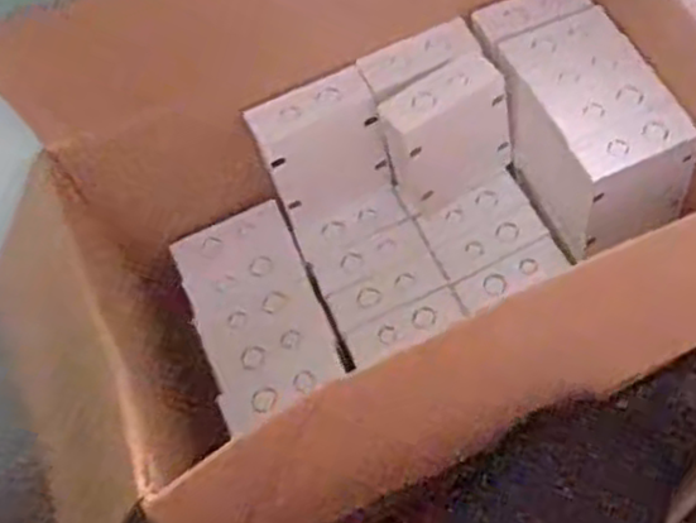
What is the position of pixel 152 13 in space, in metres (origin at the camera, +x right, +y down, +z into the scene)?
(-0.153, -0.199, 0.718)

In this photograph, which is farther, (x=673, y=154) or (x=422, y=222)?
(x=422, y=222)

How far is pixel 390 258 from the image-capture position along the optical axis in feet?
2.64

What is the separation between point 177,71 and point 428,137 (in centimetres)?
21.8

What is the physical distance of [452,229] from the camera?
80.3cm

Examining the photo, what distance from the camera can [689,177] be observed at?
67.6 cm

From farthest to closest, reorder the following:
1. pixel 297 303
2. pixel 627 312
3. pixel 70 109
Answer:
pixel 297 303
pixel 70 109
pixel 627 312

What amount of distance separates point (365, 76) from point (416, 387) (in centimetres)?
29.0

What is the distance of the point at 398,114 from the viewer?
725 millimetres

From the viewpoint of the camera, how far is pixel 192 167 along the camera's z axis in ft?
2.67

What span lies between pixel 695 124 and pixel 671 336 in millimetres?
175

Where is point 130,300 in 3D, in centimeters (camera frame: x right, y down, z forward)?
(-18.9, 3.2, 83.3)

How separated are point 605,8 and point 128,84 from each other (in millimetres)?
412

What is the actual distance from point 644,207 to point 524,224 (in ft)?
0.41

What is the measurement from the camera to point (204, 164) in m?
0.82

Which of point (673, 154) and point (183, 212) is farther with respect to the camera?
point (183, 212)

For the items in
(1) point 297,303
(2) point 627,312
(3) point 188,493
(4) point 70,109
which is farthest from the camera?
(1) point 297,303

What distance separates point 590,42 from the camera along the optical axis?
720 millimetres

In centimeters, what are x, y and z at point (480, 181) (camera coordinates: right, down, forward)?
(12.7, -7.7, 82.5)

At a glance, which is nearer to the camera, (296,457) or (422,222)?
(296,457)

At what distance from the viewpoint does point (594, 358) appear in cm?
63.2

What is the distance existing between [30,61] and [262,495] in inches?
13.67

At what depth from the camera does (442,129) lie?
0.74 meters
